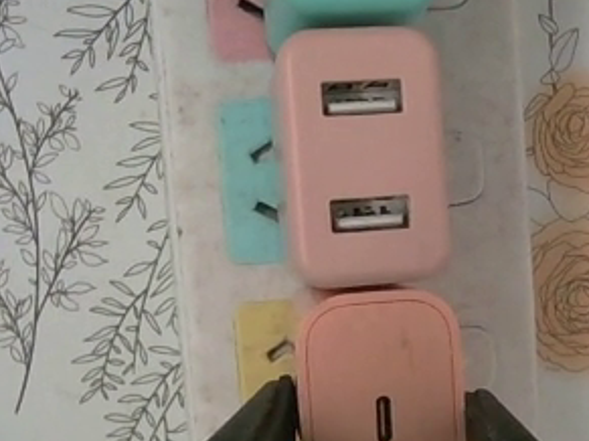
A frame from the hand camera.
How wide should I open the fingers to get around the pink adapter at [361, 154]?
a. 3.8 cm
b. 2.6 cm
b
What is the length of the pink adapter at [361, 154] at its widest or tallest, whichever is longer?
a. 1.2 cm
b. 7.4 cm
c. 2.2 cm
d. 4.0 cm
d
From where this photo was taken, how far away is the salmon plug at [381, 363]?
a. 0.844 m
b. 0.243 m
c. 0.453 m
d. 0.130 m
d
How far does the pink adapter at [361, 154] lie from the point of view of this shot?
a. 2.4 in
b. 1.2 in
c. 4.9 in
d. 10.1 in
c
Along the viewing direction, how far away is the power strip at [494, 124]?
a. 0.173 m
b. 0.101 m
a
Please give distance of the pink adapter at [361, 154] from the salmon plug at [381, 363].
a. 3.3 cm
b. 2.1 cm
a
